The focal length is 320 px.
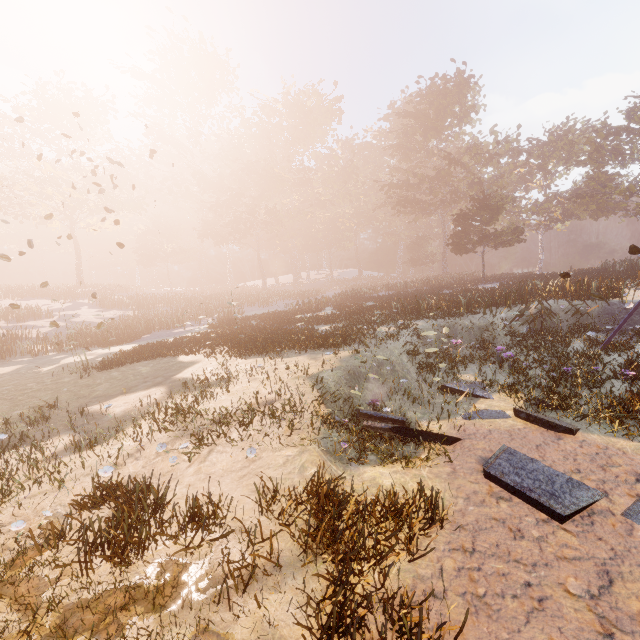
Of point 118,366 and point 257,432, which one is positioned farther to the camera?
point 118,366

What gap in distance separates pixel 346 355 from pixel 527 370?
19.0ft

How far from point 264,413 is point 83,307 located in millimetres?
37755

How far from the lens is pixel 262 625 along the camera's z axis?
129 inches

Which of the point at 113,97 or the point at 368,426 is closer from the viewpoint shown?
the point at 368,426

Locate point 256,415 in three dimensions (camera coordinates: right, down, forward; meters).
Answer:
(-1.46, 2.19, 7.35)

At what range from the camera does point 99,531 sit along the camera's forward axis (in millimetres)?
4625

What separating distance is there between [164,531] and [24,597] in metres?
1.59

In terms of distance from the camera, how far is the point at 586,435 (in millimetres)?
6340

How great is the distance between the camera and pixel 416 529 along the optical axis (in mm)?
4609

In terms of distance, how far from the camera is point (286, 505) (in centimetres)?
472

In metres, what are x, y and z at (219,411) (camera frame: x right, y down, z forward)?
(-2.55, 2.32, 8.11)

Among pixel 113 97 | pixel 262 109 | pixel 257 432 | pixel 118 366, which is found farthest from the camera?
pixel 262 109

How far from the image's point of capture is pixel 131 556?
4137 millimetres

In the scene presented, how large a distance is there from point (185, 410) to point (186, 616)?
5.28 m

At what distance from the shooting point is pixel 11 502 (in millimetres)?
5723

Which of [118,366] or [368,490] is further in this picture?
[118,366]

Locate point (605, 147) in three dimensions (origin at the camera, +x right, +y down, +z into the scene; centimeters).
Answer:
(3268, -1974, 3662)

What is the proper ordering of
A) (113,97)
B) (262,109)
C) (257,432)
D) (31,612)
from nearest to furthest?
(31,612) → (257,432) → (113,97) → (262,109)

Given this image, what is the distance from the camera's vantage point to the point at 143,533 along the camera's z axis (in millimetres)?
4855

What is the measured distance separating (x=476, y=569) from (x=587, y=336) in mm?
12324

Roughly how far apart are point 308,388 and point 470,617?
18.4 ft

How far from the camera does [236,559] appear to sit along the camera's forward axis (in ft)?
13.5
